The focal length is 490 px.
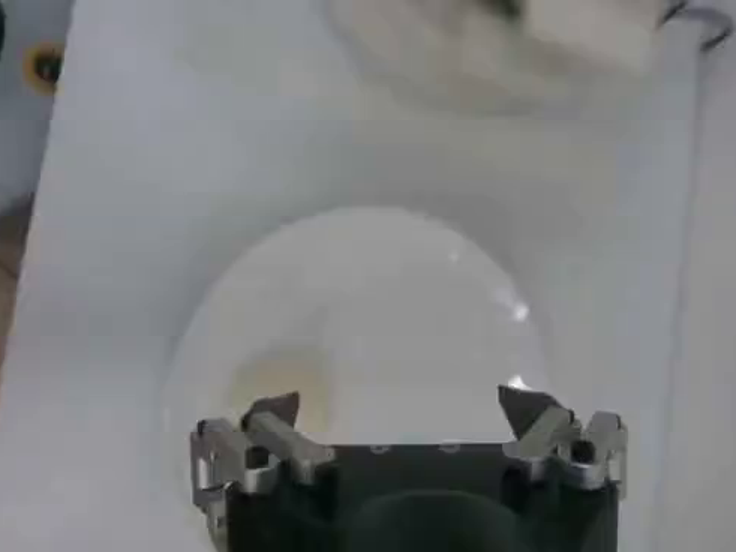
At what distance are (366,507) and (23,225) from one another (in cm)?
90.8

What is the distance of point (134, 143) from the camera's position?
0.36 meters

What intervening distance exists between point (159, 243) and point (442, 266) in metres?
0.22

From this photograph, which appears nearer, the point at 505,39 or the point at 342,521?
the point at 342,521

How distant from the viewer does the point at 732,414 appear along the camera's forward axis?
17.48 inches

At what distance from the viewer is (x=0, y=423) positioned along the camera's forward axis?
32.6 centimetres

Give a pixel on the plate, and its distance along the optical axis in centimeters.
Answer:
(376,317), 40.5 centimeters

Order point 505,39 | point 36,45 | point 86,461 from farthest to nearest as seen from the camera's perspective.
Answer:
point 36,45 > point 86,461 > point 505,39

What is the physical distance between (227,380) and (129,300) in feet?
0.30

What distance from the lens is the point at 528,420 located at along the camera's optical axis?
15.6 centimetres

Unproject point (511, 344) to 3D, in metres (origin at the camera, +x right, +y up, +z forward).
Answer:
(0.129, -0.061, 0.435)

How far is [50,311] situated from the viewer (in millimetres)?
338

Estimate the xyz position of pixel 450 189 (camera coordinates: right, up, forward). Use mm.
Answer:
(74, 77, 438)

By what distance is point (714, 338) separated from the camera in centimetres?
47.4

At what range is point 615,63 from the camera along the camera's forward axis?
0.853 ft

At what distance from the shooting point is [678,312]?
0.51 metres

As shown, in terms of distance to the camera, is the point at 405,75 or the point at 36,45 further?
the point at 36,45

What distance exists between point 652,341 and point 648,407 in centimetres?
6.8
